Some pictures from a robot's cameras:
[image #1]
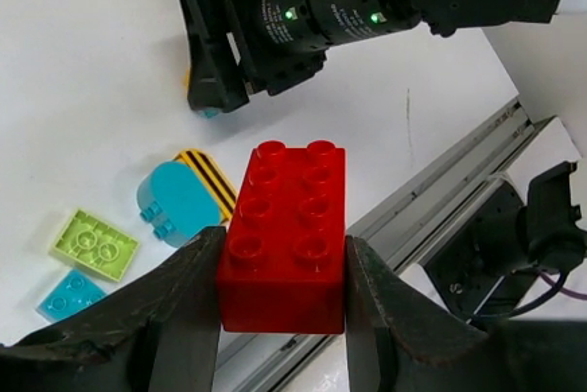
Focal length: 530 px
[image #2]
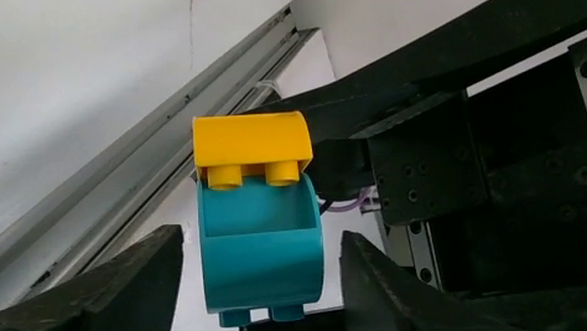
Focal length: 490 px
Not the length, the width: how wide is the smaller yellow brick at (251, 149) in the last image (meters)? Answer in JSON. {"estimate_m": 0.017}
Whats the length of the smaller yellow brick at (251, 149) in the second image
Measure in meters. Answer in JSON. {"estimate_m": 0.032}
